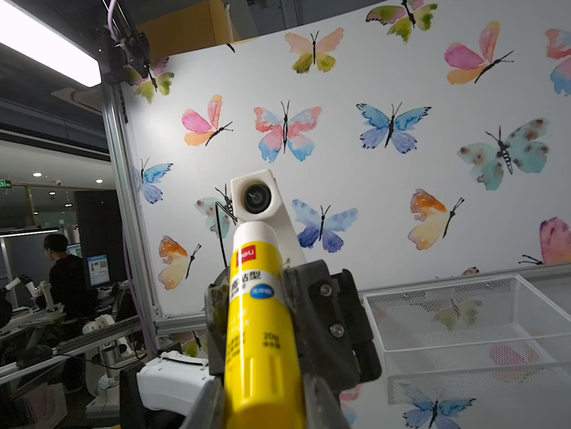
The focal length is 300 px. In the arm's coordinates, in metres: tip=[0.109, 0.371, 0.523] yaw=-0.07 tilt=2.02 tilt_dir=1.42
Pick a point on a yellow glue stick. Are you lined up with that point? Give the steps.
Yellow glue stick: at (261, 360)
Going straight down, the gripper lands at: (258, 399)
Offset right in the picture ≈ 0.003 m
Offset up in the picture ≈ -0.002 m
Picture right, in the arm's axes = (cos(yaw), sin(yaw)) = (cos(-0.07), sin(-0.07)) = (0.998, -0.070)
Picture up, in the arm's axes = (-sin(yaw), cos(yaw)) = (0.070, 0.998)
Move = offset right * picture right + offset up * picture up = 0.003 * (0.998, -0.070) + (-0.002) * (0.070, 0.998) = (0.003, -0.002) m
Target = tip + move = (0.109, 0.371) + (0.003, -0.002) = (0.112, 0.369) m
Distance to move = sqrt(0.003^2 + (-0.002)^2) = 0.004 m
Lined up (within 0.02 m)? 0.004 < 0.02, so yes
